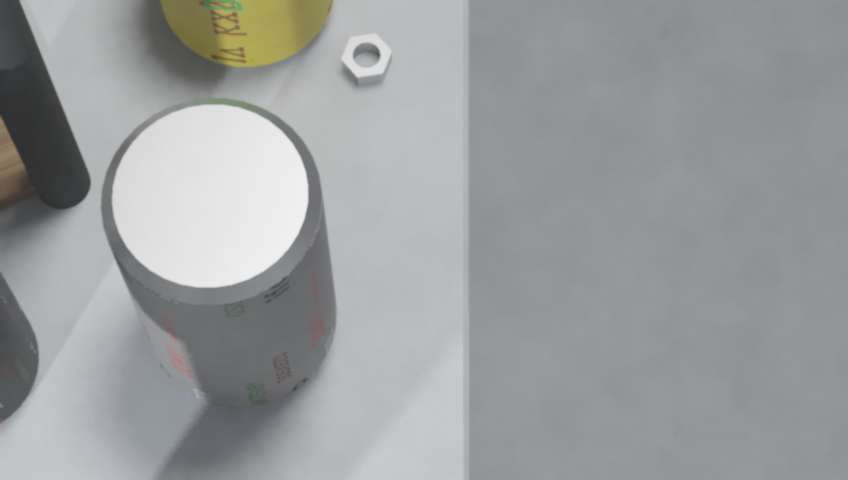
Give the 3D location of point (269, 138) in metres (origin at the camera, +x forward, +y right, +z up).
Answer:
(0.645, -0.046, 0.030)

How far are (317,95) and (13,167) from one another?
0.11 meters

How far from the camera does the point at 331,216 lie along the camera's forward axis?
76.7 cm

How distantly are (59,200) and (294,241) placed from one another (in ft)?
0.51

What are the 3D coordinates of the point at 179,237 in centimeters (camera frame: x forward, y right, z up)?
(63.4, -7.2, 0.1)

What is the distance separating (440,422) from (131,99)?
0.17m

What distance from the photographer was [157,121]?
64.7 cm

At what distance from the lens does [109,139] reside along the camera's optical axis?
77.7cm

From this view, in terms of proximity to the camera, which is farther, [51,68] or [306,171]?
[51,68]

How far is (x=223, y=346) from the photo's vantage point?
26.42 inches

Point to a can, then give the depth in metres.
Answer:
[224,249], 0.633 metres

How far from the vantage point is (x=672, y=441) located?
5.548 ft

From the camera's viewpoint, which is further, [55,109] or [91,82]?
[91,82]

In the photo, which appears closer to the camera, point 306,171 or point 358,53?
point 306,171

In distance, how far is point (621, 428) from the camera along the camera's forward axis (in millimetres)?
1695

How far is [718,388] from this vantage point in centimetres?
170.5

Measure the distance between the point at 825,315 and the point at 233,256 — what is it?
3.800 feet

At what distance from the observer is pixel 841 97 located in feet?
5.87
